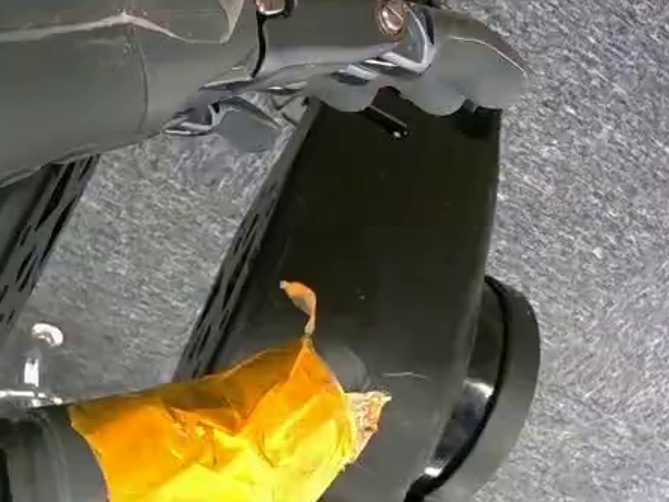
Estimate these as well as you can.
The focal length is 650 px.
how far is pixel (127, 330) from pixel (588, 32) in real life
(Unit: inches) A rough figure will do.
About 32 inches.

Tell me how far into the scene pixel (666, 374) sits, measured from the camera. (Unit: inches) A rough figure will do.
About 42 inches.

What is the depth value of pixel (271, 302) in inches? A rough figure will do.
About 11 inches.

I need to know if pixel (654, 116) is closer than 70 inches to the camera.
Yes.

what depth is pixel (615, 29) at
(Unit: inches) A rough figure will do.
About 30 inches.

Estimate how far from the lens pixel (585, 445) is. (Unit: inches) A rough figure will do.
About 46 inches.

